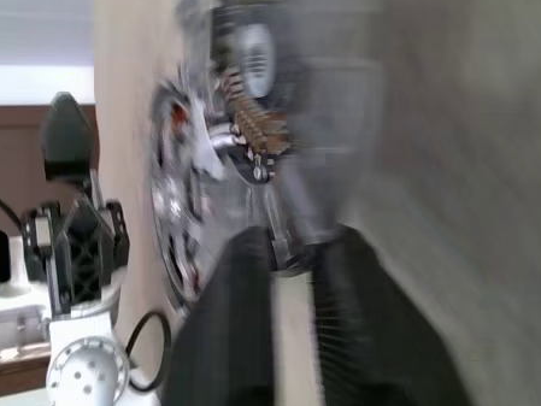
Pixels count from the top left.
Depth estimate for pixel column 509, row 271, please.
(1) 3.4 in (2) 1.8 in
(1)
Pick the farther one: pixel column 248, row 63 or pixel column 356, row 292.
(1) pixel column 248, row 63 (2) pixel column 356, row 292
(1)
How far away does pixel column 127, row 383 sit from the point where this was shot?
(1) 9.6 in (2) 13.7 in
(2)
From this vantage point, how far off is pixel column 454, row 115?
(1) 1.3 in (2) 3.6 in (3) 0.8 in (4) 2.2 in
(2)
